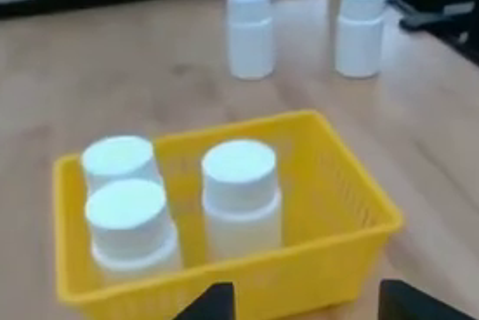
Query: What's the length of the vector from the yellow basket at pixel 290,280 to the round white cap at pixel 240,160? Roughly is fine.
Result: 6 centimetres
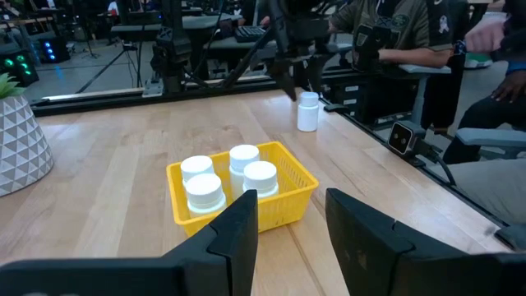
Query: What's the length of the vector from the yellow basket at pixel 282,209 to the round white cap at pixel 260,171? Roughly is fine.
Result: 5 centimetres
